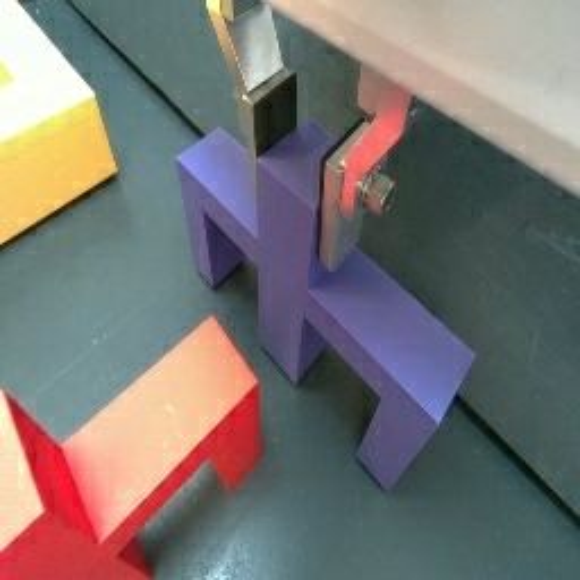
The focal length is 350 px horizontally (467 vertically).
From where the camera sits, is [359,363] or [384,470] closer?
[359,363]

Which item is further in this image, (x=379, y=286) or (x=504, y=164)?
(x=504, y=164)

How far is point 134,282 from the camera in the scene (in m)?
0.235

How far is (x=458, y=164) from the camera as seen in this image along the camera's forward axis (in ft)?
0.647

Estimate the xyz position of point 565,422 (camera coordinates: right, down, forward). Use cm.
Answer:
(14.0, 4.9, 17.4)

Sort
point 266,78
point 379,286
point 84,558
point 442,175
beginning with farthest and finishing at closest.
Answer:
point 442,175, point 379,286, point 266,78, point 84,558

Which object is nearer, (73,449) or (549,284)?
(73,449)

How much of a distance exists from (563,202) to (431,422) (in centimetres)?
11.8

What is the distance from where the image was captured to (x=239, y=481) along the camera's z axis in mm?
179

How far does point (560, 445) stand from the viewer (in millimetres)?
175

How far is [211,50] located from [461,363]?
26.4cm

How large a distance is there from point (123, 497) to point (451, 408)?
17.4cm

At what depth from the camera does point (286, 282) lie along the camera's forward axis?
160mm

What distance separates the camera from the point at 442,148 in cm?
20.1

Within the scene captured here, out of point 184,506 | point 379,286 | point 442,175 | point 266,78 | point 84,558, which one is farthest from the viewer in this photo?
point 442,175

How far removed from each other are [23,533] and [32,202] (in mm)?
218

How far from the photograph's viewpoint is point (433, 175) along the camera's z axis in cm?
20.4

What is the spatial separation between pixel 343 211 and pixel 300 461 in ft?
0.362

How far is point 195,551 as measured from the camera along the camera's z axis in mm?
164

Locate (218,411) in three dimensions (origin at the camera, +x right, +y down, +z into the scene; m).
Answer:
(-0.023, 0.033, 0.127)

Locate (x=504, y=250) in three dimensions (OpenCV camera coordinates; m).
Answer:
(0.117, -0.016, 0.186)

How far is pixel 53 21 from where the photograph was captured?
396mm

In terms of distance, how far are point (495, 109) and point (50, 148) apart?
0.263m
